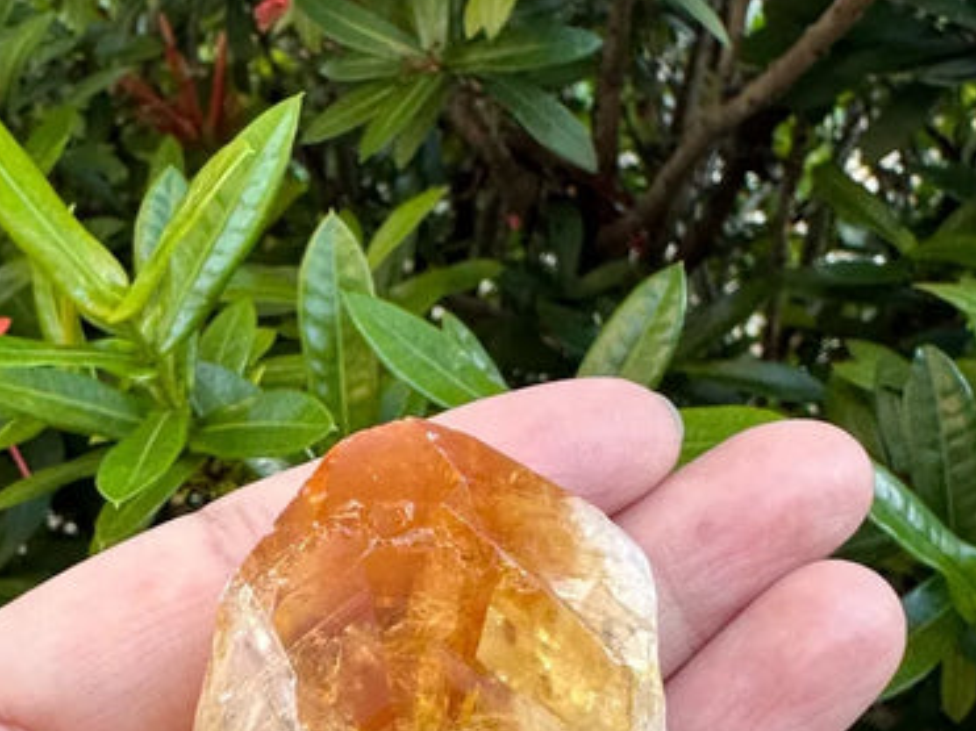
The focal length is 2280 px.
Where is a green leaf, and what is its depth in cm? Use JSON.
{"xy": [211, 230], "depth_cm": 41.8}
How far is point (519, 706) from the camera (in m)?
0.398
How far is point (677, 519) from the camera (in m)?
0.449
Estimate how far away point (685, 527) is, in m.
0.449
